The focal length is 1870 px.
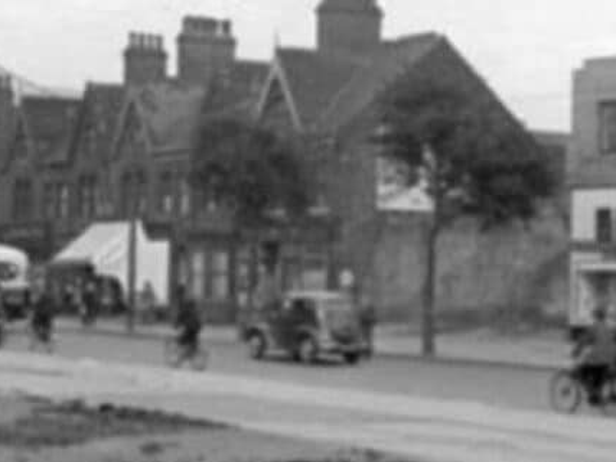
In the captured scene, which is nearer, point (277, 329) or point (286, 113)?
point (277, 329)

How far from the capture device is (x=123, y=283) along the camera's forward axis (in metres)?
78.5

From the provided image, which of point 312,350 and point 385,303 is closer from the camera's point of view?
point 312,350

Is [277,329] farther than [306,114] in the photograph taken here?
No

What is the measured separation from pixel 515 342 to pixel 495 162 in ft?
35.3

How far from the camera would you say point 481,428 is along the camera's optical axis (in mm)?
25902

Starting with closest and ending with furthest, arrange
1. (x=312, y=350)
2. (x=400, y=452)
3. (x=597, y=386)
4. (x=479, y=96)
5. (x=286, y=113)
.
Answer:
1. (x=400, y=452)
2. (x=597, y=386)
3. (x=312, y=350)
4. (x=479, y=96)
5. (x=286, y=113)

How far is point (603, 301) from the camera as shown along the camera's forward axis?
58.7 m

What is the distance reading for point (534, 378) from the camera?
40.8m

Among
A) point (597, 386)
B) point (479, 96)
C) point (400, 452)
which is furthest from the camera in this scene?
point (479, 96)

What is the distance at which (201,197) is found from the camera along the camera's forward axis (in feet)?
245

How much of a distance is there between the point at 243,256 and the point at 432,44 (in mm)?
11128

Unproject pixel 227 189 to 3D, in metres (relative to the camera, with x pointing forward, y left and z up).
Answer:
(62.05, 2.68, 1.37)

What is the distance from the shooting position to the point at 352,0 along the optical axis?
75.2 metres

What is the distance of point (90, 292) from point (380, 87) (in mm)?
13926

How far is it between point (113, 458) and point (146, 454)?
2.02ft

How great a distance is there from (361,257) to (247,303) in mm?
5285

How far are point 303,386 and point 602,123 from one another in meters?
27.7

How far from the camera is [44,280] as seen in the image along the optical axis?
240 ft

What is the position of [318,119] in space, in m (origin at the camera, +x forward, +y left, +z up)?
(69.72, -0.38, 4.18)

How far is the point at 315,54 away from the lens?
7239 cm

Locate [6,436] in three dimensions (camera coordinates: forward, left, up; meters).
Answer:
(21.26, 3.42, -2.33)

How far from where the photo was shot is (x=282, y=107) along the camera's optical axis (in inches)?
2802
